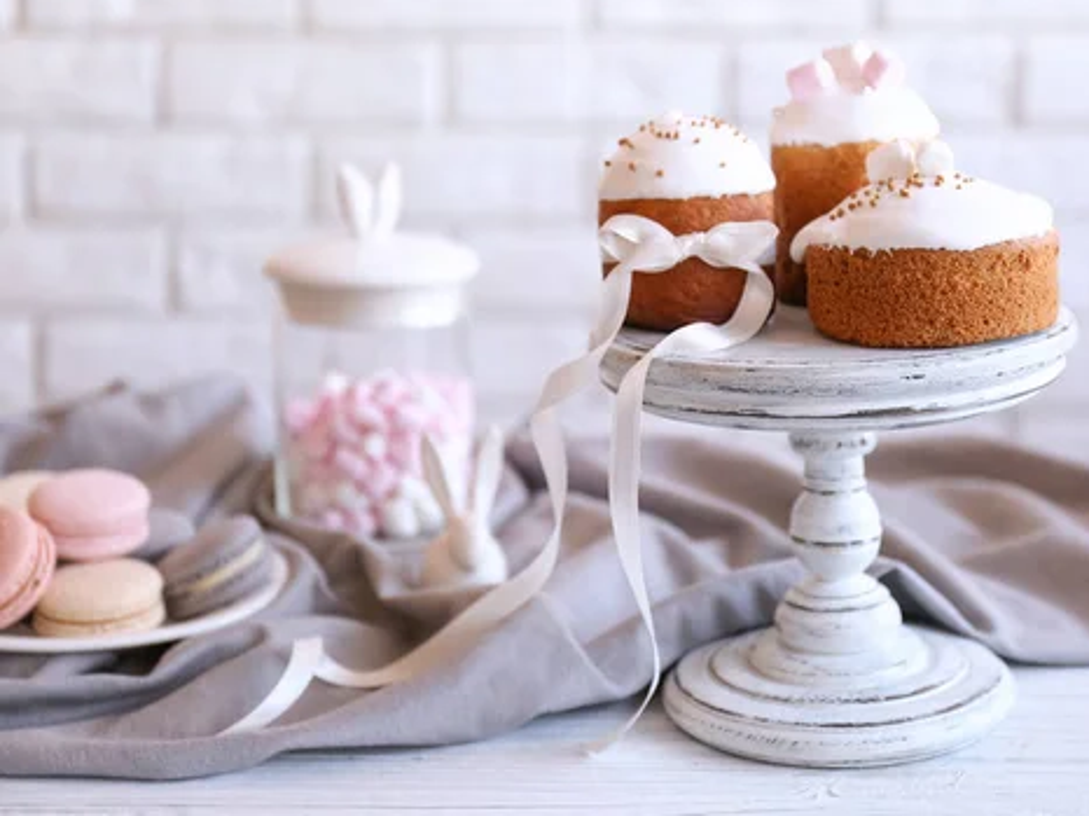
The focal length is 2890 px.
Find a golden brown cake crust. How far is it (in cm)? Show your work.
Position in the image: (933, 293)
Edge pixels: (809, 300), (1057, 288)
Size in pixels = √((1057 − 809)² + (300 − 288)²) = 248 px
Real size ≈ 8.4 cm
Distance = focal length × real size ÷ size in pixels = 2890 × 8.4 ÷ 248 = 97.9 cm
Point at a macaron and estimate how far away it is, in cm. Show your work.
Position in the image: (101, 599)
Edge pixels: (36, 613), (160, 590)
Size in pixels = √((160 − 36)² + (613 − 590)²) = 126 px
Real size ≈ 4.7 cm
Distance = focal length × real size ÷ size in pixels = 2890 × 4.7 ÷ 126 = 107.8 cm
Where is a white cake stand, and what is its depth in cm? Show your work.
Position in the image: (837, 531)
Edge pixels: (837, 765), (842, 344)
Size in pixels = √((842 − 837)² + (765 − 344)²) = 421 px
Real size ≈ 14.7 cm
Distance = focal length × real size ÷ size in pixels = 2890 × 14.7 ÷ 421 = 100.9 cm
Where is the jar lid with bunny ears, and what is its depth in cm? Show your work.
Position in the image: (372, 265)
Edge pixels: (267, 260), (477, 267)
Size in pixels = √((477 − 267)² + (267 − 260)²) = 210 px
Real size ≈ 9.0 cm
Distance = focal length × real size ÷ size in pixels = 2890 × 9.0 ÷ 210 = 123.9 cm
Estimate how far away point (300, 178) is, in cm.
157.0
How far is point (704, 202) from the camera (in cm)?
101.7
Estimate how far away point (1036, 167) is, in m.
1.572
